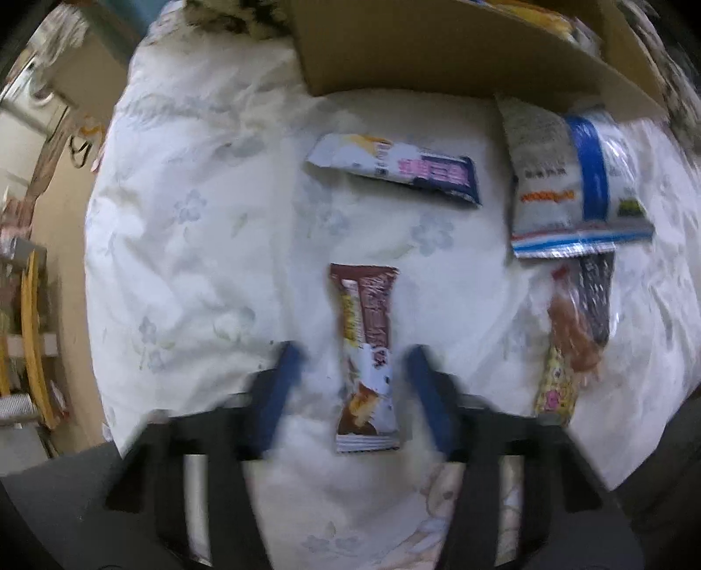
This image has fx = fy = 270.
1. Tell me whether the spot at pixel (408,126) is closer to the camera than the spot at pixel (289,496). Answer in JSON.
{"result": false}
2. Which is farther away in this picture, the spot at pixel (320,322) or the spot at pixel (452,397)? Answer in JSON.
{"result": "spot at pixel (320,322)"}
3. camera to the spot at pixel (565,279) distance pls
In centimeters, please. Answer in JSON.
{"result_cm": 12.1}
